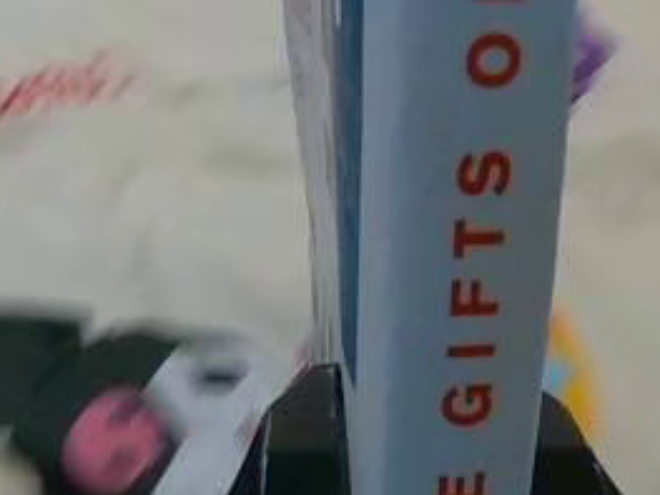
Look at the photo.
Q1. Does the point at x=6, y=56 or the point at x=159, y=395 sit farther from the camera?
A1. The point at x=6, y=56

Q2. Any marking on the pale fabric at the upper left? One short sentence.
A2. There is blurry red, script-like lettering on it.

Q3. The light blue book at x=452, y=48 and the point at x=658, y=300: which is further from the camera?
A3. The point at x=658, y=300

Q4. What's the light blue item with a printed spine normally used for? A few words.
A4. Reading

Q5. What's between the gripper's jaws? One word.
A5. Book

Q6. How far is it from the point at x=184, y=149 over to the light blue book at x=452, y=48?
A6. ~43.7 cm

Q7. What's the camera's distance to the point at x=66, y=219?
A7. ~46.8 cm

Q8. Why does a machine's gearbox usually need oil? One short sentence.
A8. Oil reduces friction and wear between the gears and helps carry away heat.

